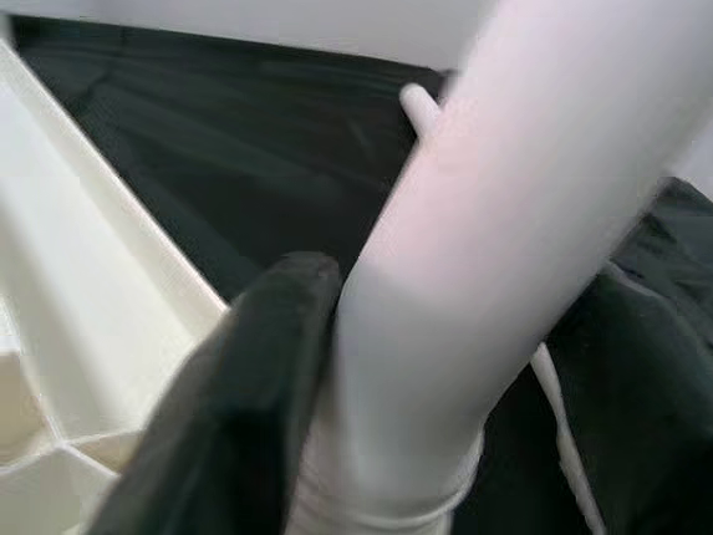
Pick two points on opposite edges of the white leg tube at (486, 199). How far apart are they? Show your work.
Actual size ≈ 3.1 cm
Endpoints: (416, 154), (596, 271)
Size in the image = √((596 - 416)² + (271 - 154)²) = 215 px
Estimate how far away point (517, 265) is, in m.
0.067
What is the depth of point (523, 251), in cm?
6.6
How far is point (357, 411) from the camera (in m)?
0.081
